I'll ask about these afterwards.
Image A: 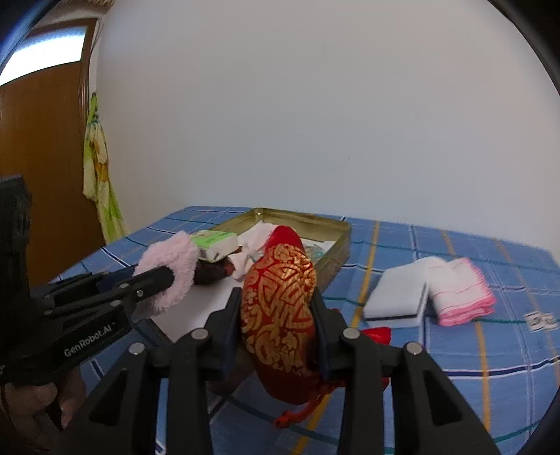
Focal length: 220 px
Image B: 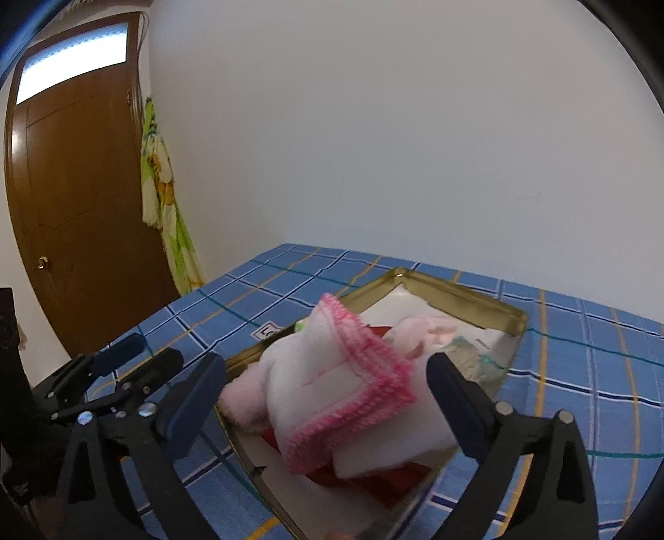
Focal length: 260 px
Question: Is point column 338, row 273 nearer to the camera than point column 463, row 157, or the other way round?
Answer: Point column 463, row 157

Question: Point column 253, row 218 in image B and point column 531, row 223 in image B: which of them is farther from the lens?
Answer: Point column 253, row 218 in image B

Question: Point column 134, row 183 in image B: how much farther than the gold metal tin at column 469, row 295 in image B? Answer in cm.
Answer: Approx. 63.2 cm

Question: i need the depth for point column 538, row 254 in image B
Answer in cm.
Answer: Approx. 27.6 cm

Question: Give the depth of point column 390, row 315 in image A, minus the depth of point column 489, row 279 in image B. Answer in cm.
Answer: -19.1 cm

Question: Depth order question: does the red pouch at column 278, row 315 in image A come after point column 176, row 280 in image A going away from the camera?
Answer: No

